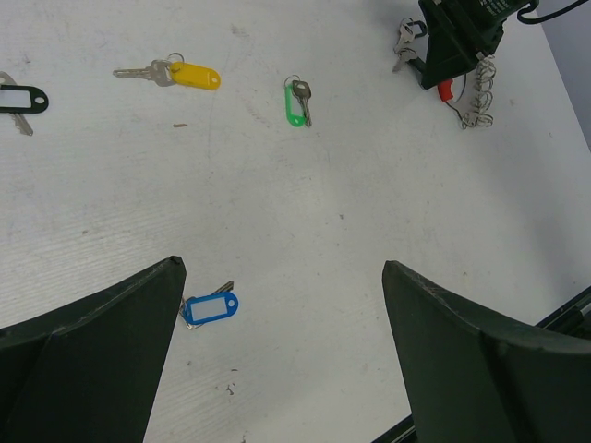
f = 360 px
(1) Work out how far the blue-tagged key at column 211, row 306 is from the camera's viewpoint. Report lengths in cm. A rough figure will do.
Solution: I'd estimate 31 cm.
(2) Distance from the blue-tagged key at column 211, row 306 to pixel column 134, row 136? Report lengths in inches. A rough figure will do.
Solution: Best guess: 6 in.
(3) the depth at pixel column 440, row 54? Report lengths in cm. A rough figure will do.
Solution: About 43 cm from the camera.
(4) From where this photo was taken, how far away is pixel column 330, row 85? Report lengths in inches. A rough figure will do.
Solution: It's about 16 in away.
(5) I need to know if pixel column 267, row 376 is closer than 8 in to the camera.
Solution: no
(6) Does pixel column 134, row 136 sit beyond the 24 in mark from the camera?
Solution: no
